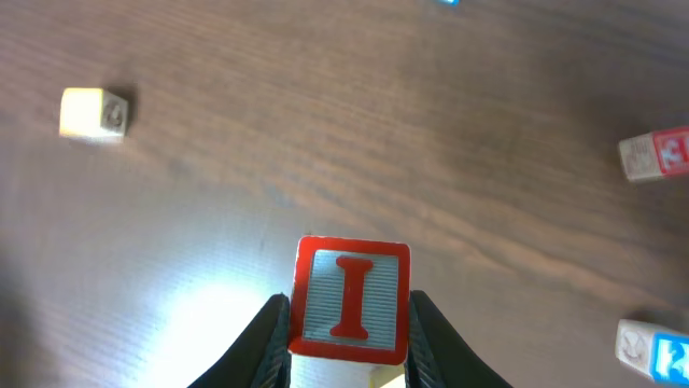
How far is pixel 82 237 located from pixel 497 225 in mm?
335

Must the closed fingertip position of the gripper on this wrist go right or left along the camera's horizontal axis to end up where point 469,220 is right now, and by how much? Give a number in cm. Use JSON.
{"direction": "right", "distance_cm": 9.9}

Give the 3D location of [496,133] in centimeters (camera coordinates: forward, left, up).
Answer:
(27.3, -12.2, 4.6)

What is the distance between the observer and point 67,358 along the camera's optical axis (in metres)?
0.28

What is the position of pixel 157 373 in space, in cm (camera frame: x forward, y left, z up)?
(27.4, 14.5, -14.3)

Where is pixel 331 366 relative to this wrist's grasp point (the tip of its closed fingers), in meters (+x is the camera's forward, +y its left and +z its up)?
(0.172, 0.008, -0.099)

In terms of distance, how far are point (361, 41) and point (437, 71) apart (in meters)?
0.07

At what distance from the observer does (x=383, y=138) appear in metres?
0.28

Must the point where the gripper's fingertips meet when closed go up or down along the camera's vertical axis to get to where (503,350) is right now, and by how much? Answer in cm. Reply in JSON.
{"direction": "down", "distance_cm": 8.4}

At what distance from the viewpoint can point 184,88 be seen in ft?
0.95

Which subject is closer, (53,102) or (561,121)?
(561,121)

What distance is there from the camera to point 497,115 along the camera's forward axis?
0.28 m

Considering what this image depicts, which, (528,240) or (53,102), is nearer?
(528,240)

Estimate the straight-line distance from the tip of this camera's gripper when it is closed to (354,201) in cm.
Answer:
18.3

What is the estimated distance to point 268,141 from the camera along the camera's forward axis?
0.28 metres

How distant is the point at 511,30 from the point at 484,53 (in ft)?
0.10

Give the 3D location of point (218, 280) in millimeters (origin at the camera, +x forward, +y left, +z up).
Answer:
(277, 98, -70)

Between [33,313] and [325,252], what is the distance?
32.2cm

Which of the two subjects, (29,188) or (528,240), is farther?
(29,188)

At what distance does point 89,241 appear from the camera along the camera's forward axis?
285mm

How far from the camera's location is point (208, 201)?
0.28 m

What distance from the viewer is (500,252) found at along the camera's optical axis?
0.873 feet

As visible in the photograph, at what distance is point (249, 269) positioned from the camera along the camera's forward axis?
0.28m

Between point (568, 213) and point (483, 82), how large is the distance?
121 mm
